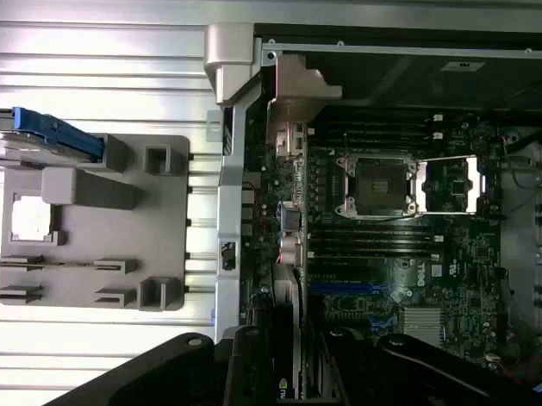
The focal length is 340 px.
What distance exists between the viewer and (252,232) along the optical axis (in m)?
0.387

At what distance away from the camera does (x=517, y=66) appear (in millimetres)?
278

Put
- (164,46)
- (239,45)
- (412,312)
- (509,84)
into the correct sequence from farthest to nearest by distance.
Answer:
(164,46)
(412,312)
(509,84)
(239,45)

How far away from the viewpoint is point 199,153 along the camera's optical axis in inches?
16.18

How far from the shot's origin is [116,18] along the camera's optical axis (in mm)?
419

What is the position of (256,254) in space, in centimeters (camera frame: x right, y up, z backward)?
(-1.7, -5.9, -38.9)

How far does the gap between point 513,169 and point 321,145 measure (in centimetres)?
24.0

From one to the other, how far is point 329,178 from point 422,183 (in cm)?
10.4

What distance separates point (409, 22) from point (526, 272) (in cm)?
33.4

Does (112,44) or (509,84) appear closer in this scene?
(509,84)

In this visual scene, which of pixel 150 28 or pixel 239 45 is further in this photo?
pixel 150 28

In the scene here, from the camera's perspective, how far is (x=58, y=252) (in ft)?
1.301

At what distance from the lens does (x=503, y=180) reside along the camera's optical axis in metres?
0.399

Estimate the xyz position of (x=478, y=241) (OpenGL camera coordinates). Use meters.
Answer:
(0.242, -0.045, -0.392)

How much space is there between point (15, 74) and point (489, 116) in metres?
0.579

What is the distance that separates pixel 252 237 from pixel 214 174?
90mm

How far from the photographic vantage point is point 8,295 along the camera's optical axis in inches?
14.63

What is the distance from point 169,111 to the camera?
41.3 centimetres

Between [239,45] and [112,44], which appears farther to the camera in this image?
[112,44]

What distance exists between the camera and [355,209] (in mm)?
389

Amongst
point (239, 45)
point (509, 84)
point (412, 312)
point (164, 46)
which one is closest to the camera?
point (239, 45)

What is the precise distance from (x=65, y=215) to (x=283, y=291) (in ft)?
1.171

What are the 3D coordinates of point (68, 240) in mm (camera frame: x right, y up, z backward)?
(-241, -44, -398)
